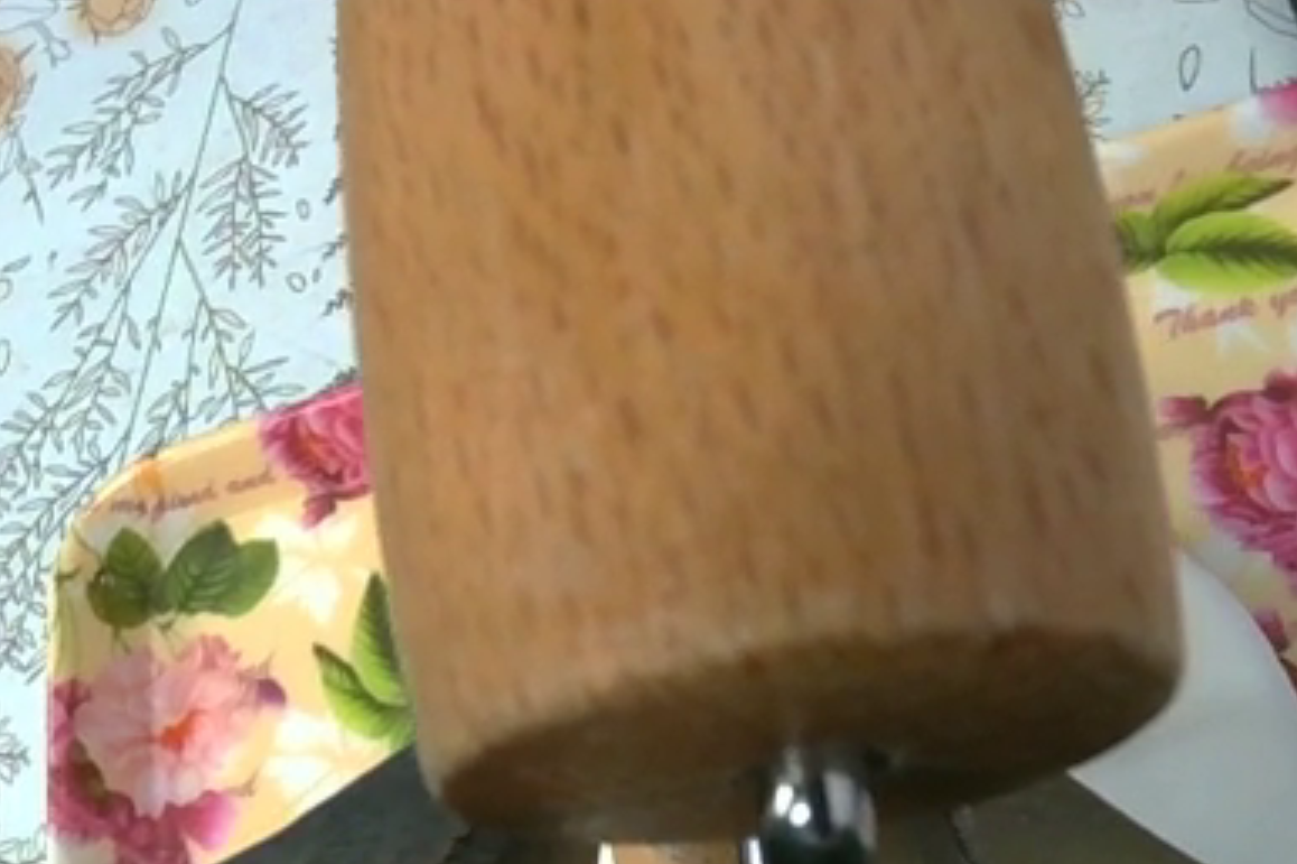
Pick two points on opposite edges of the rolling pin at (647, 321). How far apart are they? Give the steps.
Real size ≈ 4.2 cm
Edges: (360, 362), (1112, 257)
Apparent size = √((1112 − 360)² + (362 − 257)²) = 759 px
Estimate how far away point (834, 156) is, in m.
0.074
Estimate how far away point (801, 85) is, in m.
0.074
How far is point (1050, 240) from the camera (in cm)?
7.6
